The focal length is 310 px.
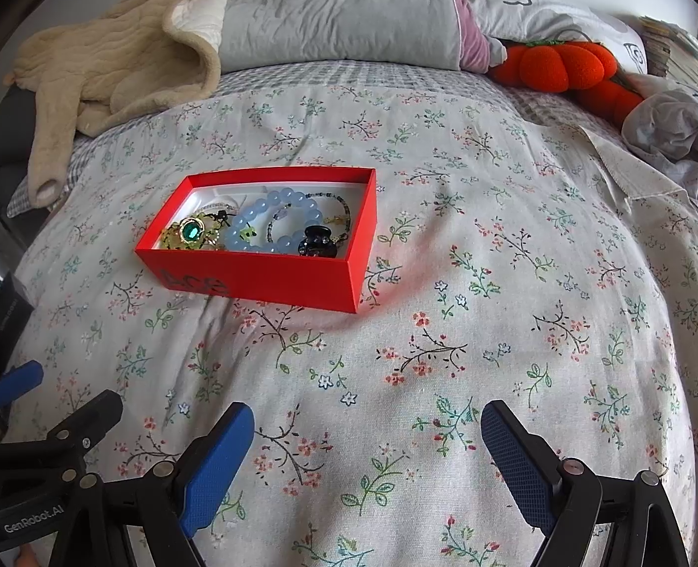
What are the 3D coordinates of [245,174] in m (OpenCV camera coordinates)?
(-0.088, -0.094, 0.239)

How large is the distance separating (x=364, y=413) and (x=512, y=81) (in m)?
0.794

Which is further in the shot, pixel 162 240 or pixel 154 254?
pixel 162 240

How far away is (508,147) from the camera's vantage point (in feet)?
1.155

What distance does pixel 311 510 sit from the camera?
0.129 meters

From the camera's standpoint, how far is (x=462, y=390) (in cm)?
17.3

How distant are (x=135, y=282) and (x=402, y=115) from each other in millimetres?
386

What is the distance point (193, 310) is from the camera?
228 millimetres

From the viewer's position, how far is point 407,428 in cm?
16.2

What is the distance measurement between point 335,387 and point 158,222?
199 mm

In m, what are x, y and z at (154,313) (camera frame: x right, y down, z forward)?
(-0.168, 0.021, 0.225)

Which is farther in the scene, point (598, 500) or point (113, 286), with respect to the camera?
point (113, 286)

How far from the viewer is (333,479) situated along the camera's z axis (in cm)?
14.1

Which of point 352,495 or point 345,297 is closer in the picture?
point 352,495

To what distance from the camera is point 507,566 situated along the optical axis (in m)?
0.098

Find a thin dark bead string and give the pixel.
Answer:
(339, 204)

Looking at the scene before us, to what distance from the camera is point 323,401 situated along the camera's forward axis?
176 millimetres

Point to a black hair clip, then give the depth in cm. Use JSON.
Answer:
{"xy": [317, 240], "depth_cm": 18.6}

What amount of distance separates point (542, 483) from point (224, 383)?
185 millimetres
